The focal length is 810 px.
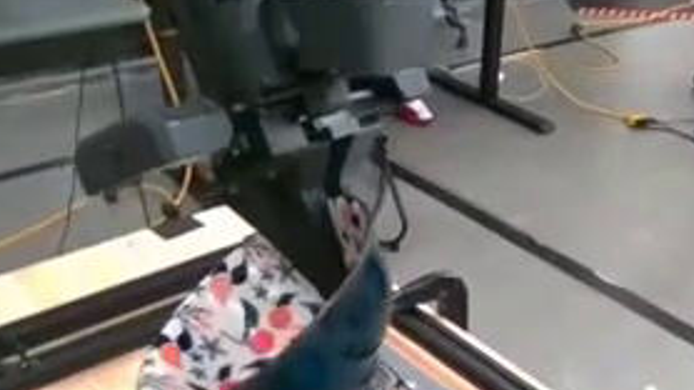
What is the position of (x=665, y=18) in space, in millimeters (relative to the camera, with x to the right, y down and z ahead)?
(2047, -1135, 5127)

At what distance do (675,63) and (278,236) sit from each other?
4.52m

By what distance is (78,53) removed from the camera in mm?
1128

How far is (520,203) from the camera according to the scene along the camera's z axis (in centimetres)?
294.9

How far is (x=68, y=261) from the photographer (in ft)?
2.78

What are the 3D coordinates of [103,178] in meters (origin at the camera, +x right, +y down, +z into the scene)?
(-0.088, -0.005, 0.318)

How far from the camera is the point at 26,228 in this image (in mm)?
2749

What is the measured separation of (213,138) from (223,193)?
0.06 metres

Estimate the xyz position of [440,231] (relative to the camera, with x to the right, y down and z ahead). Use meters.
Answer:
(0.326, 0.125, 2.769)

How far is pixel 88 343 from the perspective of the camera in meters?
0.72

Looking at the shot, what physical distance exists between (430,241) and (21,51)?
179.2 centimetres

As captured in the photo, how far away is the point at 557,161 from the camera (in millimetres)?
3270

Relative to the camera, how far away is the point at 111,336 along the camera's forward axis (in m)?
0.73

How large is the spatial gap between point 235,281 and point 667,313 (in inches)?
84.19

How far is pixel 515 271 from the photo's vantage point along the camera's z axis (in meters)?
2.53

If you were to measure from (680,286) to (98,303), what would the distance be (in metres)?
2.06

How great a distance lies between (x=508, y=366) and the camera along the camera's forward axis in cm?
64.4

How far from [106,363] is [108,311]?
0.07 metres
